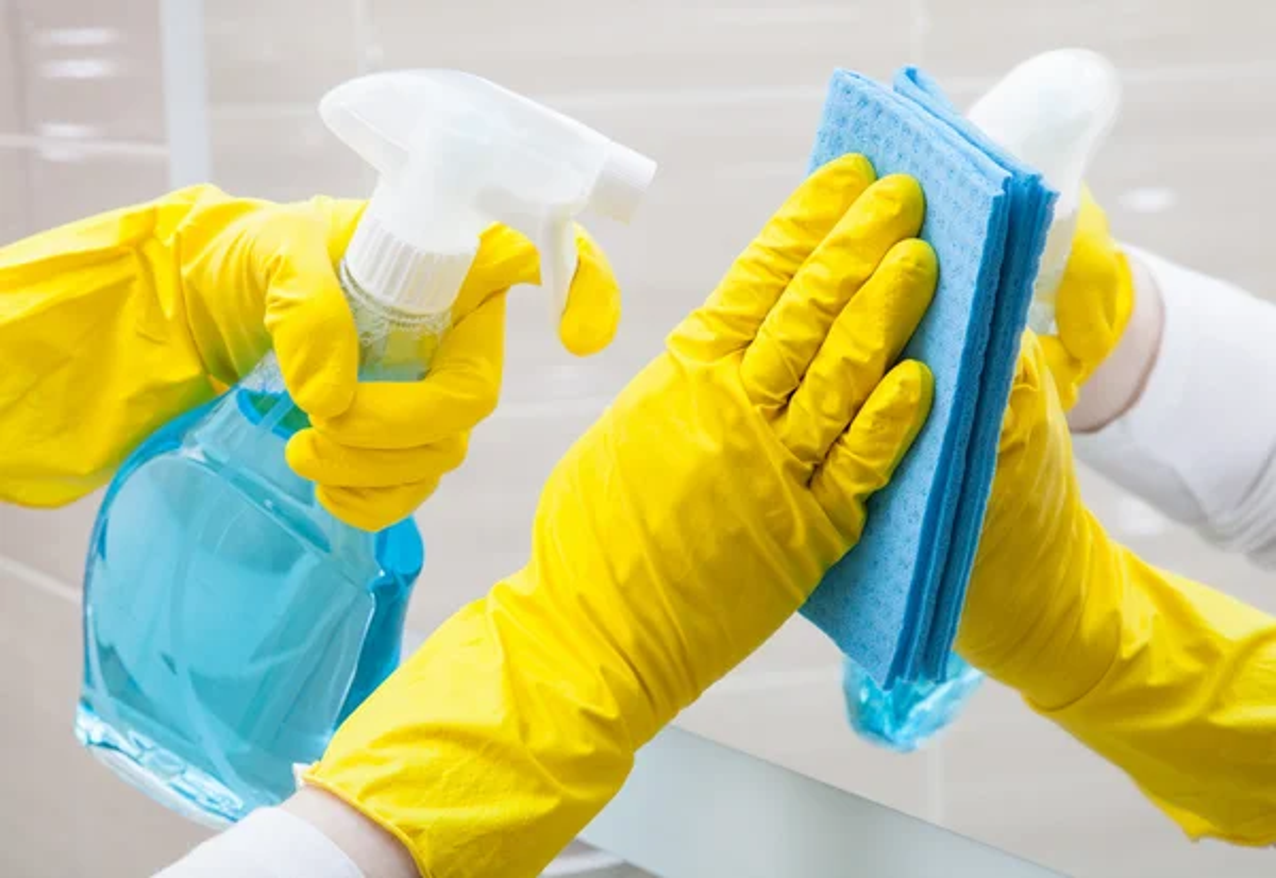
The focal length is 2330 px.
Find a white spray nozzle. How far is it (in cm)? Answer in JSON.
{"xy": [468, 181], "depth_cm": 72.5}
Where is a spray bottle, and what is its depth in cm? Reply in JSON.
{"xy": [249, 530], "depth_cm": 80.2}
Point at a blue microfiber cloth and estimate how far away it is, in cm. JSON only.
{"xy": [960, 353], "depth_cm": 65.0}
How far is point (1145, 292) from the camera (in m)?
0.812
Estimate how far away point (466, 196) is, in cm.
72.8
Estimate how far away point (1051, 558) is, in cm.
72.9
